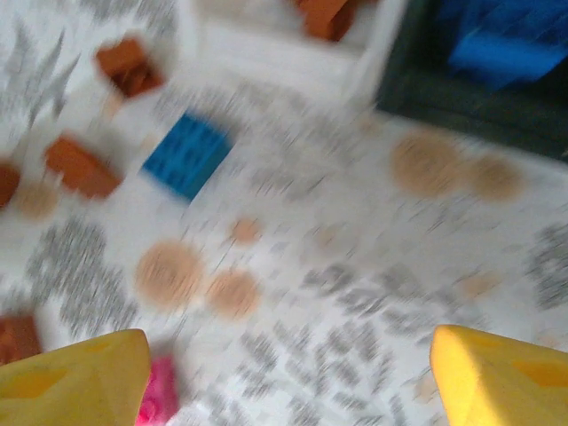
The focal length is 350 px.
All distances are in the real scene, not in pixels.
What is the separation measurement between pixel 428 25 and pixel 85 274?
0.244 meters

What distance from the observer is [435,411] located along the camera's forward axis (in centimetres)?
18.5

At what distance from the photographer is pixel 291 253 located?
0.209 m

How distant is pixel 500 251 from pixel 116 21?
1.009ft

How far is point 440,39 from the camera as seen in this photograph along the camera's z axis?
0.190 meters

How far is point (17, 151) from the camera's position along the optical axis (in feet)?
0.779

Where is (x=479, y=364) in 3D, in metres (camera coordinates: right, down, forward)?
(0.041, 0.032, 0.072)

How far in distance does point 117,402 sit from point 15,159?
0.231m

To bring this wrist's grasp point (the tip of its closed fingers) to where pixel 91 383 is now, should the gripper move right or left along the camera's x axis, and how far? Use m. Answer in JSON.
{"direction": "left", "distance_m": 0.040}

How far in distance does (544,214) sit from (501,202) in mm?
25

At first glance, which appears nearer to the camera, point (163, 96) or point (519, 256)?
point (519, 256)

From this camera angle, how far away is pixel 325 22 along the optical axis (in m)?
0.208

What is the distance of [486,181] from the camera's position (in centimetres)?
21.2

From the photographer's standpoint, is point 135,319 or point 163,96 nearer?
point 135,319

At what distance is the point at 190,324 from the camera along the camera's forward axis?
8.00 inches

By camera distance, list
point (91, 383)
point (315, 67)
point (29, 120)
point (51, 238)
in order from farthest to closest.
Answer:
point (29, 120)
point (51, 238)
point (315, 67)
point (91, 383)

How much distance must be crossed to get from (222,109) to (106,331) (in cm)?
15.7

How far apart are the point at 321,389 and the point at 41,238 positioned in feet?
0.650

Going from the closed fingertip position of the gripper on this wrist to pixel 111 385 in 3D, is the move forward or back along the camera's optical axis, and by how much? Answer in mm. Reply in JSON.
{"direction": "back", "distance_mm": 18}

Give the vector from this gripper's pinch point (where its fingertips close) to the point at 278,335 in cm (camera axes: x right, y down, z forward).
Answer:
(-0.6, 3.5, 10.5)

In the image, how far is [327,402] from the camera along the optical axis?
189 millimetres

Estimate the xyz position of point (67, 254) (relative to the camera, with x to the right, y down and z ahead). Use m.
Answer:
(-0.139, 0.026, 0.218)

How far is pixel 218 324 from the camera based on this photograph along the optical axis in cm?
20.2

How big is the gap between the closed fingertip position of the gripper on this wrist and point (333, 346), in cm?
11.3

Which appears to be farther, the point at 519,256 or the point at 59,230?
the point at 59,230

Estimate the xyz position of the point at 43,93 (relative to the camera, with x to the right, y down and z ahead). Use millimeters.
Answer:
(-175, -86, 247)

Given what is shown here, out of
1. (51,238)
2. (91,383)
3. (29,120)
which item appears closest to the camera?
(91,383)
